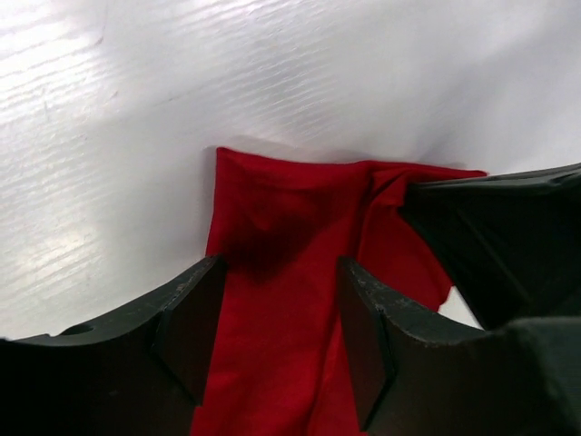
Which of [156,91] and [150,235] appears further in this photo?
[150,235]

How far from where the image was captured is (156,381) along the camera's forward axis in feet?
0.261

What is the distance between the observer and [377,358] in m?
0.084

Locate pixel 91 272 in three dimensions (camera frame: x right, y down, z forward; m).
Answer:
(-0.086, 0.021, 0.149)

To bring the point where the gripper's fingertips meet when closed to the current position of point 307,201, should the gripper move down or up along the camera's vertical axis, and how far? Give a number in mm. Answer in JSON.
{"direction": "up", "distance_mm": 26}

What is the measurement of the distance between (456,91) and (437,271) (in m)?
0.101

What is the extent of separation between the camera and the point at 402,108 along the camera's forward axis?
0.563 ft

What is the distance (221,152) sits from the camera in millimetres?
146

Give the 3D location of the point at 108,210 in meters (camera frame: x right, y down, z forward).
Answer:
(-0.074, -0.005, 0.141)

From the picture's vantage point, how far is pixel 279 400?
0.207 metres

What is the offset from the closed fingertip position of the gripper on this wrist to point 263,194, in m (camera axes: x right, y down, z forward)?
(-0.007, -0.029, 0.009)

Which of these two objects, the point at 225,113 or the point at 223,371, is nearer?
the point at 225,113

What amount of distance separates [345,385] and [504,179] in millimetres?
148

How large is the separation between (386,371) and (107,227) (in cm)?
12.1

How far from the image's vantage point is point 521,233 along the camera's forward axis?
0.422 feet

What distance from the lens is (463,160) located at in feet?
0.657

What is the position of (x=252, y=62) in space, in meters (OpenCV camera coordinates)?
(-0.016, -0.063, 0.138)

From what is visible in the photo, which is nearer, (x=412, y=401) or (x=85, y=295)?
(x=412, y=401)

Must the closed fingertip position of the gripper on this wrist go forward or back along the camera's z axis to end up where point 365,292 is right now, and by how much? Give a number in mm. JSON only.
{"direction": "back", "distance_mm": 50}

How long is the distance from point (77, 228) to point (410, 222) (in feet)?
0.491

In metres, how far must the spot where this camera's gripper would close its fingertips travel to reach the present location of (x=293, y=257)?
0.029

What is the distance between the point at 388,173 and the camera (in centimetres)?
17.5

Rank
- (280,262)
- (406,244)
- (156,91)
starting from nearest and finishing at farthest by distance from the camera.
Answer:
(156,91)
(280,262)
(406,244)

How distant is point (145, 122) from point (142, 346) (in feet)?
0.298

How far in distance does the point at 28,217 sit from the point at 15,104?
1.60 inches

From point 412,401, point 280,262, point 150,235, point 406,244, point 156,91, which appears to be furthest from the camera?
point 406,244

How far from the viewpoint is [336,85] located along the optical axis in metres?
0.155
